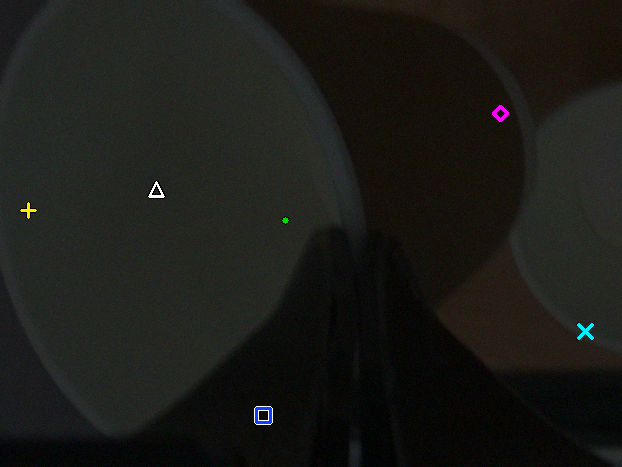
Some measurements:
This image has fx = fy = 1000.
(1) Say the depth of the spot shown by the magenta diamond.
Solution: 0.215 m.
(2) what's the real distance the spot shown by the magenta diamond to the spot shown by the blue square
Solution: 0.146 m.
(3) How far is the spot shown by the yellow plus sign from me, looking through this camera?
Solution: 0.192 m.
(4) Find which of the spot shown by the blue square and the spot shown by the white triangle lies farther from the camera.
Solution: The spot shown by the white triangle.
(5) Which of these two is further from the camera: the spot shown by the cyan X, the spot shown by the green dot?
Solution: The spot shown by the cyan X.
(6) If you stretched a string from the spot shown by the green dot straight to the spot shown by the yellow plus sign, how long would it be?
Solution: 0.052 m.
